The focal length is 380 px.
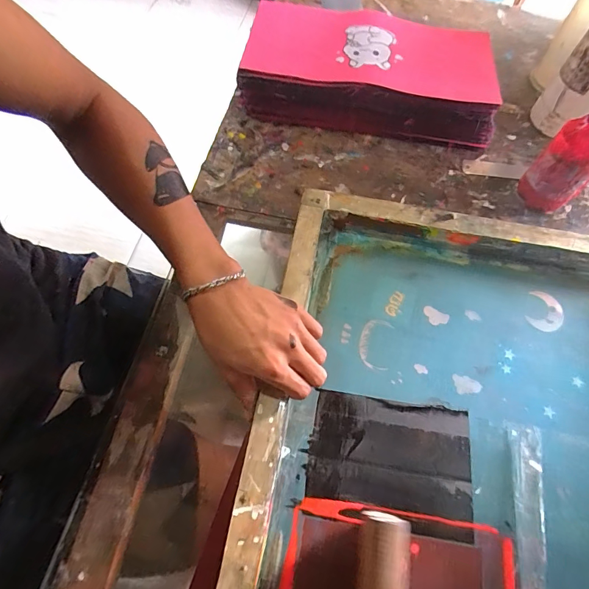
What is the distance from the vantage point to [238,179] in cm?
51.3

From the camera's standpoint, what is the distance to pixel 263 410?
0.362 meters

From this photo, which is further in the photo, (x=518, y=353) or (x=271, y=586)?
(x=518, y=353)

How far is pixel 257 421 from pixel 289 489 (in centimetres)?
7.3

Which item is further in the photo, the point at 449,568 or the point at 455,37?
the point at 455,37

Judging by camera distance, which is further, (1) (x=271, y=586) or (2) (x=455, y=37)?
(2) (x=455, y=37)

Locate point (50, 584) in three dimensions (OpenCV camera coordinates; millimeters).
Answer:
(-194, 231, 349)

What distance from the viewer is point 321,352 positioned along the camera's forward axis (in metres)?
0.358

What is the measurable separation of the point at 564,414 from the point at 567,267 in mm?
176

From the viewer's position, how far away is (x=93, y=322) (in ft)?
1.475

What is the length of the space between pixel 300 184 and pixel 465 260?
0.777ft

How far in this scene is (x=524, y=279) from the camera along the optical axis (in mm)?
457

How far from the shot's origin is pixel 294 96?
0.508 m

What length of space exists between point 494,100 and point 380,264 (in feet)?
0.869

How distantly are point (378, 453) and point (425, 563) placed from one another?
92 mm

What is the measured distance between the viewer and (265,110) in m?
0.539

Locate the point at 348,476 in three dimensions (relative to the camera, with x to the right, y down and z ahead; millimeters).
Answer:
(53, 170, 378)

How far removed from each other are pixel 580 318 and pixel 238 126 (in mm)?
515

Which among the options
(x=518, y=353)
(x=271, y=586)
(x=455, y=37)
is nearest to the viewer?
(x=271, y=586)

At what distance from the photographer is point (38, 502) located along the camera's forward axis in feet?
1.282

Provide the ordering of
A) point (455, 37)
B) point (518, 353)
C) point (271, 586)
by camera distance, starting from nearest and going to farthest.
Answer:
point (271, 586), point (518, 353), point (455, 37)

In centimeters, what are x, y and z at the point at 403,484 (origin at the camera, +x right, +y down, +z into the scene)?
(10.5, 17.7, 37.4)

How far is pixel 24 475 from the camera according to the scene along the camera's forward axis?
1.283 feet
